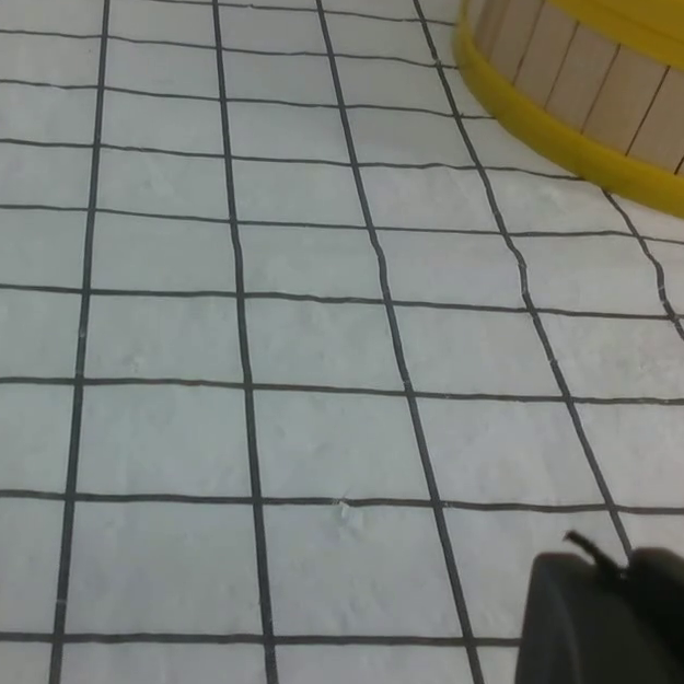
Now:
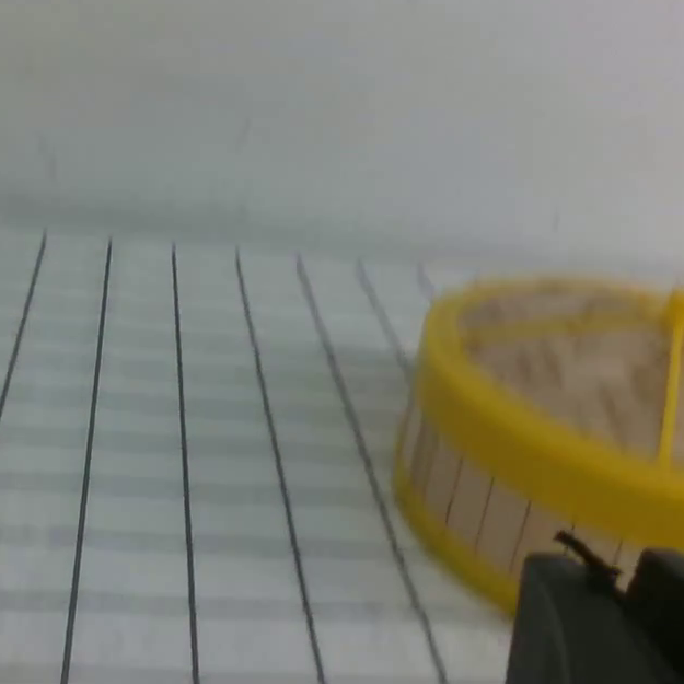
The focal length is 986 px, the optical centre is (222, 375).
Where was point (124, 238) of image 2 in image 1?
out of view
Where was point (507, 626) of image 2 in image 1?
[570, 192]
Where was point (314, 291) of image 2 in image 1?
out of view
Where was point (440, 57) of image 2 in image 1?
out of view
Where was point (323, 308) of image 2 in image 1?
out of view
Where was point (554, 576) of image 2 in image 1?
on the gripper
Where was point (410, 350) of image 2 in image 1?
out of view
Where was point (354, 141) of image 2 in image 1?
out of view
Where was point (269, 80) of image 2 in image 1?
out of view
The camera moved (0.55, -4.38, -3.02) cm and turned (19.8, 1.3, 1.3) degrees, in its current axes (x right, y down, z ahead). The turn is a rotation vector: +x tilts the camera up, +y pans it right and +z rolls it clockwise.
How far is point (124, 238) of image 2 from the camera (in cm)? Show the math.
Match in image 1: out of view, so can't triangulate
Estimated depth ≈ 75.0 cm
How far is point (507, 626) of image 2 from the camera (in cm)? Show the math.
Match in image 1: (570, 192)
Lens distortion: small
Corrected for the turn = (570, 192) rotated by (-19.8, -1.3, -1.3) degrees = (543, 529)
Disparity in y = 529 - 626 = -97 px
Pixels from centre = 529 - 375 = 154 px
Depth = (focal length * move down - pixels from centre * move ahead) / disparity = (986 * (-4.38) - 154 * (-3.02)) / (-97) = (-4318.68 - (-465.08)) / (-97) = -3853.6 / (-97) = 39.7 cm
